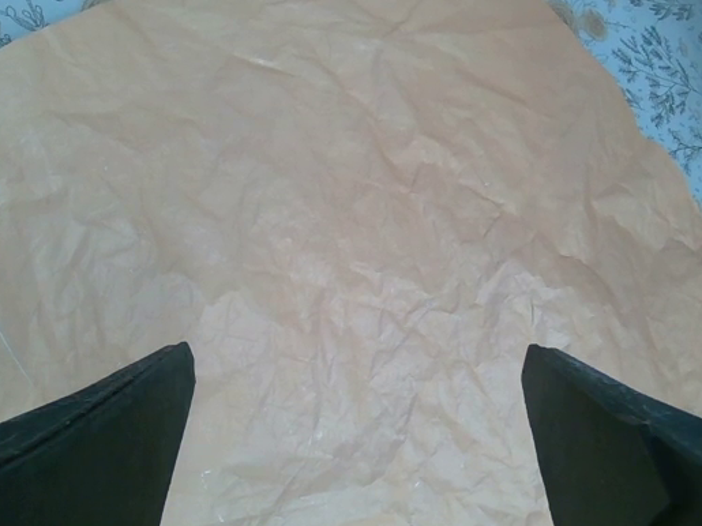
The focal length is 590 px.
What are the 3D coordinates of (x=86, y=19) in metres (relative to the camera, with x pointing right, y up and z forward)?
(-0.147, 0.136, 0.334)

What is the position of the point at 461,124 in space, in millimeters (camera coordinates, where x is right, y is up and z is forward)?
(81, 101, 431)

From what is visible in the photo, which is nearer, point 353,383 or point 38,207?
point 38,207

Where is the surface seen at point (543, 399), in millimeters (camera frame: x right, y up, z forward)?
(43, -31, 130)

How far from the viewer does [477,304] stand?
0.402 meters

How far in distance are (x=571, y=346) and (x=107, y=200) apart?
322 millimetres

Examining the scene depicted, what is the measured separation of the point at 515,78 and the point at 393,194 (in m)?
0.159

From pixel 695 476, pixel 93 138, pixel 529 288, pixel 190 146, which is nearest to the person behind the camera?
pixel 695 476

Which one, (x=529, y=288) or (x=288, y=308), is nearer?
(x=288, y=308)

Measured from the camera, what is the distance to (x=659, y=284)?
477 millimetres

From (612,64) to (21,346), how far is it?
50.7cm

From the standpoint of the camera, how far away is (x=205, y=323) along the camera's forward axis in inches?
12.78

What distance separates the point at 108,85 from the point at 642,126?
441mm

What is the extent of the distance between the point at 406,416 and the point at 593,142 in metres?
0.285

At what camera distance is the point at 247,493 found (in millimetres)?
318

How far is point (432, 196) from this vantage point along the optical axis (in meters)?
0.407

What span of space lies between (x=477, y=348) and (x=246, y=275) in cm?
16.5

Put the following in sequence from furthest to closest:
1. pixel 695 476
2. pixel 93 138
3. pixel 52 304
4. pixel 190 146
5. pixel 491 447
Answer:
pixel 491 447
pixel 190 146
pixel 93 138
pixel 52 304
pixel 695 476

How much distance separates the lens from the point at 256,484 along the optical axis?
321 millimetres

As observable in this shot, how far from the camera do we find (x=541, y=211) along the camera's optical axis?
0.446m

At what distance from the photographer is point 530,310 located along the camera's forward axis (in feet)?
1.370

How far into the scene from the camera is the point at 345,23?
0.408m

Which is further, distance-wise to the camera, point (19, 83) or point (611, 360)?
point (611, 360)
